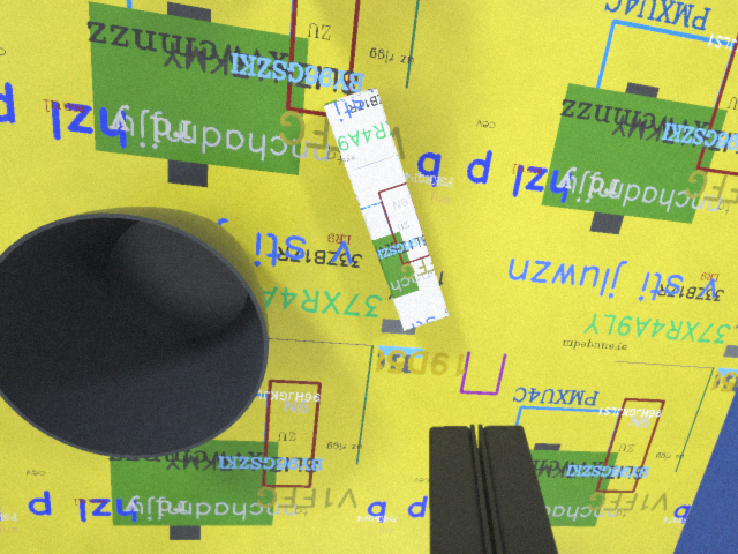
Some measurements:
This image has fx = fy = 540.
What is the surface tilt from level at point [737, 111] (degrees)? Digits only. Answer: 0
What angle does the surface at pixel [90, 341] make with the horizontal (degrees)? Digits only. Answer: 75
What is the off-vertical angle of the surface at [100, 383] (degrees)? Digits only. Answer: 13
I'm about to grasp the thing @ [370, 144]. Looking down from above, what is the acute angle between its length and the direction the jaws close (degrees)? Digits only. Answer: 74
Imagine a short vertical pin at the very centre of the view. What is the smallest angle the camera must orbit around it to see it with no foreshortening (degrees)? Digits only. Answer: 70
